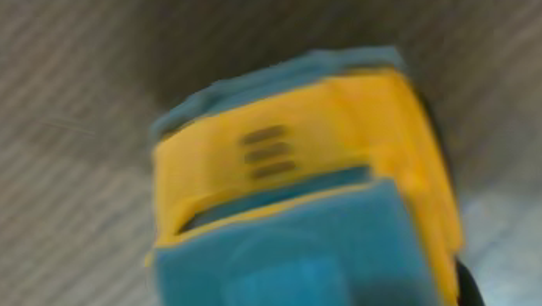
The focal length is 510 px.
Input: If I'm looking through this camera, how far away is the spot at (x=474, y=141)?
Output: 126 millimetres.
Input: From where this photo was taken, how far away is the spot at (x=84, y=206)?
Output: 142 millimetres.
Input: Let me know how far beyond the spot at (x=348, y=100) the spot at (x=215, y=11) sits along the viewing direction.
Output: 41 millimetres.
Input: Tell me how far into the scene the spot at (x=292, y=188) sits, measured from the camera.
Output: 81 millimetres.
Input: how far the spot at (x=474, y=141) from the spot at (x=11, y=231)
Output: 130 millimetres.
Input: How much distance separates the camera from the spot at (x=441, y=113)?
Output: 126 millimetres.
